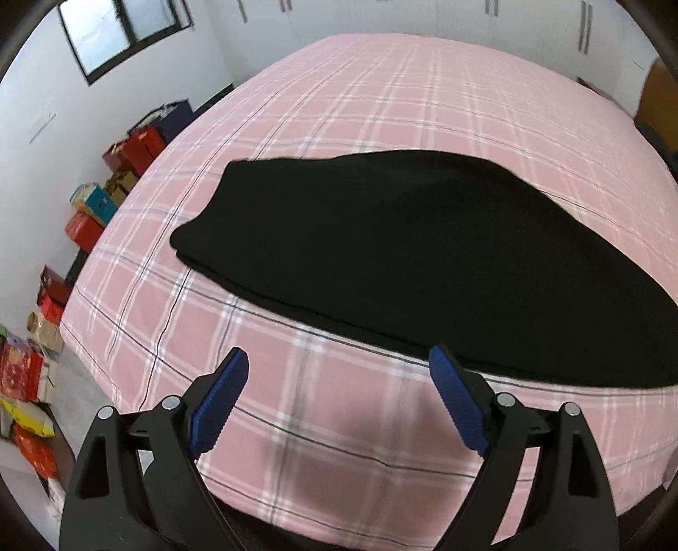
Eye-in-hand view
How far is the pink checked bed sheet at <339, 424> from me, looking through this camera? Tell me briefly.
0.194 m from the camera.
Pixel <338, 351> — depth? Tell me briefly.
Its depth is about 0.226 m.
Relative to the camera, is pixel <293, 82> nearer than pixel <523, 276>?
no
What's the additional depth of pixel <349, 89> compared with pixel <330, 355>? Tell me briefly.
The gap is 0.269 m.
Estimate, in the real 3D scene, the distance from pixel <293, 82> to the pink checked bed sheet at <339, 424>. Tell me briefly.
0.775 m or so.
